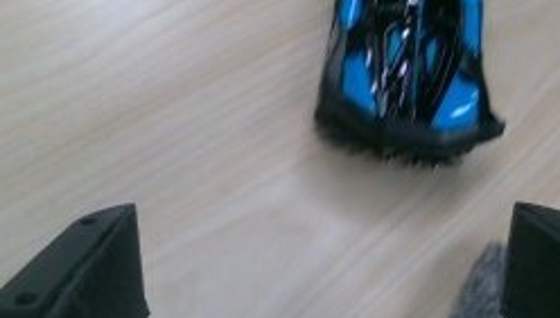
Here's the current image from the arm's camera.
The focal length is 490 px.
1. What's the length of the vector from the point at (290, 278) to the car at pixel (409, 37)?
10.5 centimetres
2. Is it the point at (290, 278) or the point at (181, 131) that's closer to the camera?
the point at (290, 278)
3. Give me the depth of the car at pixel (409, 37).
19.8 centimetres
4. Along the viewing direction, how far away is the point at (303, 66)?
22.7 centimetres
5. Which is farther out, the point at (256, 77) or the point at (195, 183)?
the point at (256, 77)
